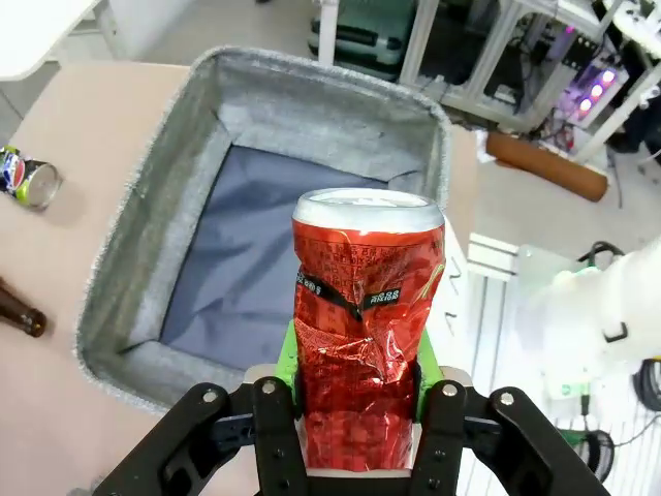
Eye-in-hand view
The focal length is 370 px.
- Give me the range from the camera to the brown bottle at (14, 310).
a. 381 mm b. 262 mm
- b.
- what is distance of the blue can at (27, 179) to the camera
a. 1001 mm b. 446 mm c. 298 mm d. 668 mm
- c.
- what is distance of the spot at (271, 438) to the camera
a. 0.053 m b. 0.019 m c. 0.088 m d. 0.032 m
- c.
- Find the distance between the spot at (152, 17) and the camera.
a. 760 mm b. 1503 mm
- b.
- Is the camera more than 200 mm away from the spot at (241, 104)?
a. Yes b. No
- a.
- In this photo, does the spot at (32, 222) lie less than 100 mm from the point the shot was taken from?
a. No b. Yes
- a.
